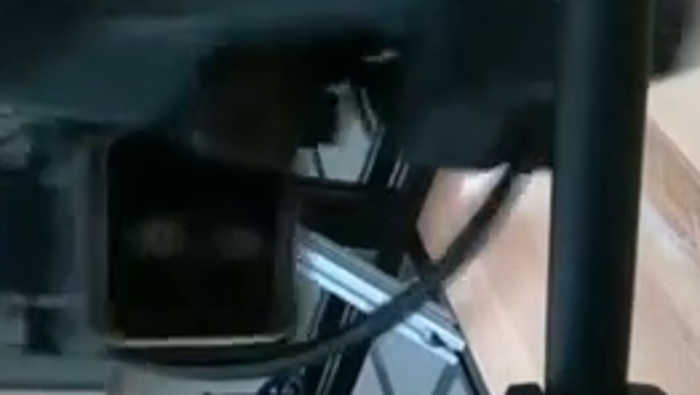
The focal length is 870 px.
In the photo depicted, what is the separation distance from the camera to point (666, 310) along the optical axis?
327mm

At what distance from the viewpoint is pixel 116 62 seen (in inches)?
4.99

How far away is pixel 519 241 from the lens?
44.4 centimetres

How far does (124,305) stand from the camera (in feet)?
0.544

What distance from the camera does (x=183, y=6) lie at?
0.392ft

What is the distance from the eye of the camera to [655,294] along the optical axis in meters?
0.335

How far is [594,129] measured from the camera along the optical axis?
0.081 meters

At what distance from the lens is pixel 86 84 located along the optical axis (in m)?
0.128

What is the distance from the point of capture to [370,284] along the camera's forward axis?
516mm

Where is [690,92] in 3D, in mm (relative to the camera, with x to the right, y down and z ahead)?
(136, -42, 330)
